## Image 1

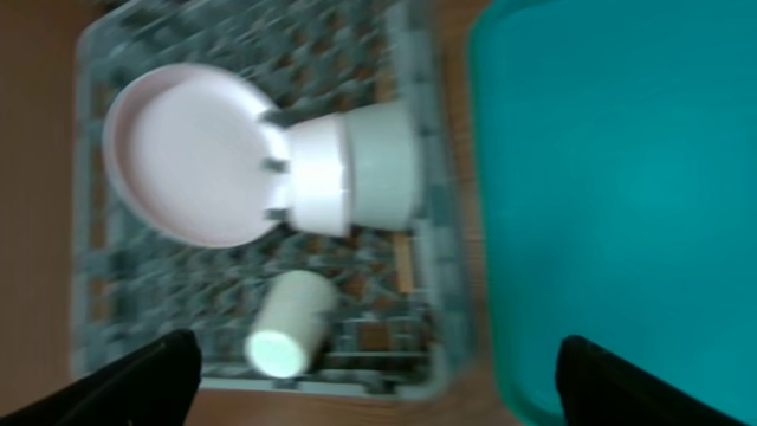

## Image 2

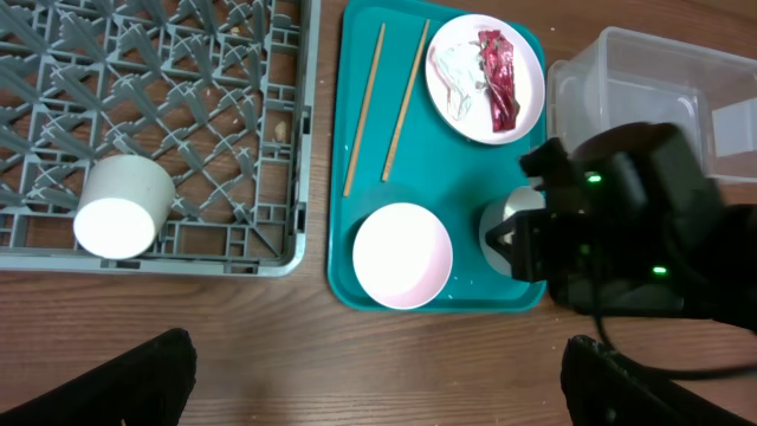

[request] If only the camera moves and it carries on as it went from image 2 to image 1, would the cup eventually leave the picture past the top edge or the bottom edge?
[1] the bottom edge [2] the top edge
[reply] 1
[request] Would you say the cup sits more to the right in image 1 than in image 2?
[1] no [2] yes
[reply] 2
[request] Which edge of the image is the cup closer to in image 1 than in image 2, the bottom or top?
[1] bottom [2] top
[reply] 1
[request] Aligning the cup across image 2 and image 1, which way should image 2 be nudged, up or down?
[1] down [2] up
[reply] 1
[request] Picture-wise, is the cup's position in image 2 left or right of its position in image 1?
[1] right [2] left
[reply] 2
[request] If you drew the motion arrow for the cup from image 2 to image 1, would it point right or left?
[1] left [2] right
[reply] 2
